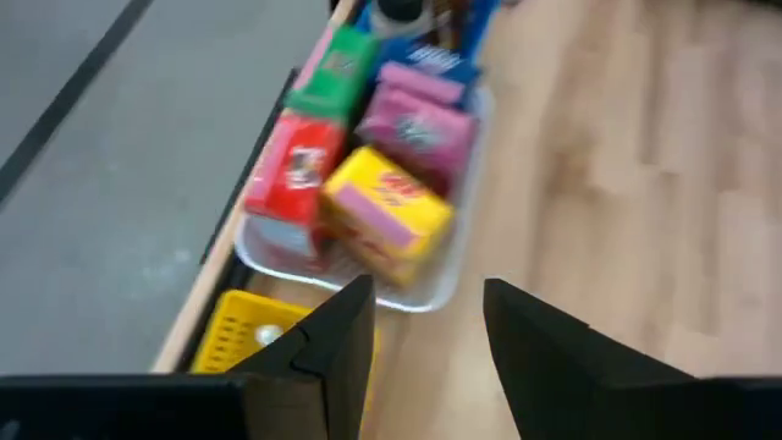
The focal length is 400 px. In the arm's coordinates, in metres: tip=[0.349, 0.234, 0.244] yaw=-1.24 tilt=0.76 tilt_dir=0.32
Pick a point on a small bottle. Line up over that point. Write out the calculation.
Small bottle: pixel (403, 22)
Where the gripper would land: (407, 362)
Gap right in the picture ≈ -0.001 m
Gap up in the picture ≈ 0.254 m
Picture right, in the arm's axes = (cos(yaw), sin(yaw)) = (cos(-1.24), sin(-1.24)) = (0.325, -0.946)
Picture up, in the arm's axes = (-sin(yaw), cos(yaw)) = (0.946, 0.325)
Move = gap right × picture right + gap up × picture up = -0.001 × (0.325, -0.946) + 0.254 × (0.946, 0.325) = (0.240, 0.083) m
Target = tip + move = (0.349, 0.234) + (0.240, 0.083) = (0.589, 0.317) m
Length of the move = √(0.240² + 0.083²) = 0.254 m
Already lined up (within 0.02 m)? 0.254 ≥ 0.02, so no
